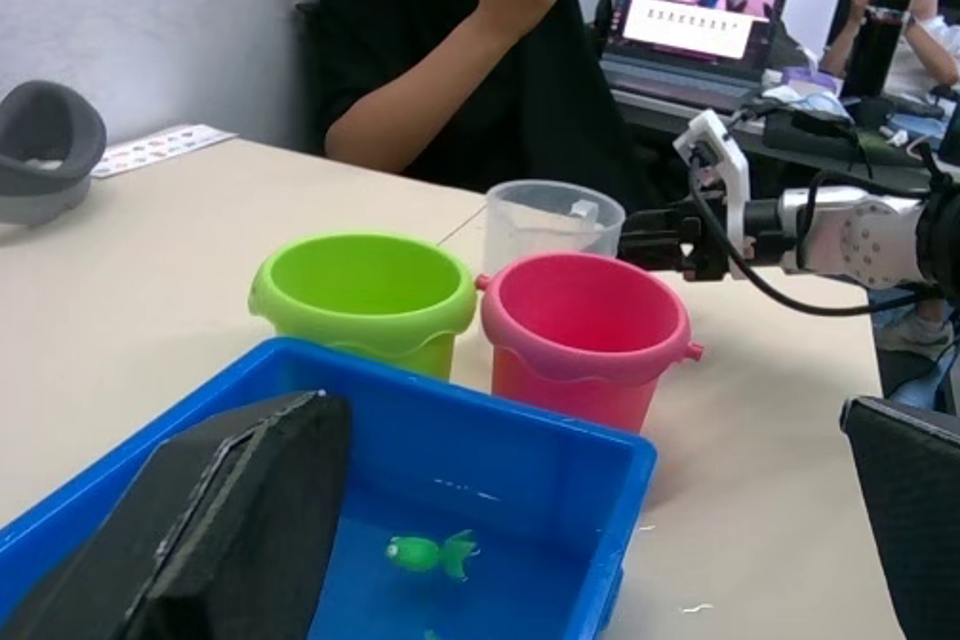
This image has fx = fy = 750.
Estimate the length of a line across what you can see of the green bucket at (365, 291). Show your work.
Real span ~ 10.9 cm
Endpoints: (264, 263), (469, 321)
Span in pixels = sqrt((469 - 264)**2 + (321 - 263)**2) = 213 px
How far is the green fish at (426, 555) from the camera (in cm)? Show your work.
Real span ~ 3.7 cm
Endpoints: (387, 555), (471, 555)
Span in pixels = 471 - 387 = 84 px
Depth = focal length * real span / span in pixels = 750 * 3.7 / 84 = 33.0 cm
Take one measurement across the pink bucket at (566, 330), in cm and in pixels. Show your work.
Real span ~ 10.4 cm
Endpoints: (483, 307), (679, 361)
Span in pixels = sqrt((679 - 483)**2 + (361 - 307)**2) = 203 px
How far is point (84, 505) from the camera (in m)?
0.257
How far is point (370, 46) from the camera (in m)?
0.880
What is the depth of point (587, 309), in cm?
44.9
